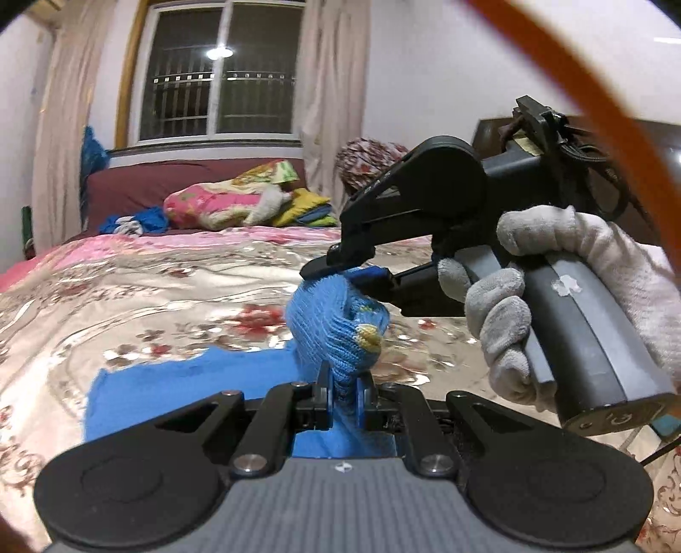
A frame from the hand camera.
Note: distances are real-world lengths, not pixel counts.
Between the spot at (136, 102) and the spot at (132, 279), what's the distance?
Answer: 2.122 metres
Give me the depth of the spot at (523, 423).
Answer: 0.071 metres
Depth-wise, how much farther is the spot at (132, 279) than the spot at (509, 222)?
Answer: 0.432 metres
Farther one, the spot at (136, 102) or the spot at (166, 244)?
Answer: the spot at (136, 102)
